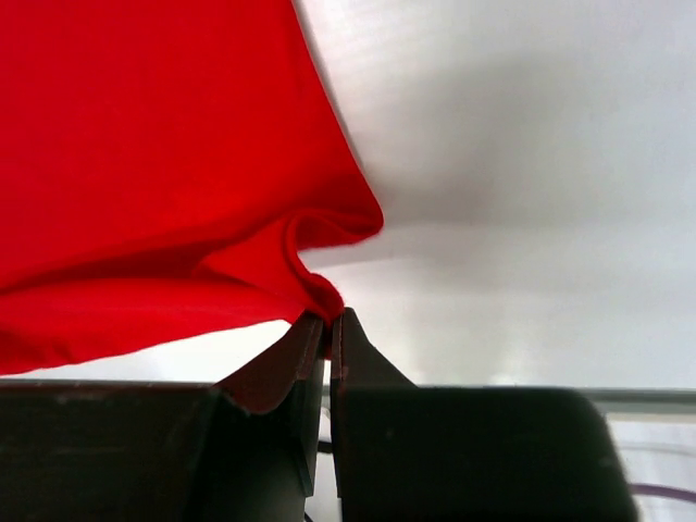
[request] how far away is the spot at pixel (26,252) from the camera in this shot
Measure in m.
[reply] 0.242 m
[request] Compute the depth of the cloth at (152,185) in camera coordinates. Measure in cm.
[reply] 19.5 cm
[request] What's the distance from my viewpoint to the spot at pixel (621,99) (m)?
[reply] 0.136 m
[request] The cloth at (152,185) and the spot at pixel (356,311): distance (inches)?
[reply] 4.9 in
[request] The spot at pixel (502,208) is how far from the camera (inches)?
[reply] 6.9 in
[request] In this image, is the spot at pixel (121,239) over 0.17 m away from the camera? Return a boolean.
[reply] true
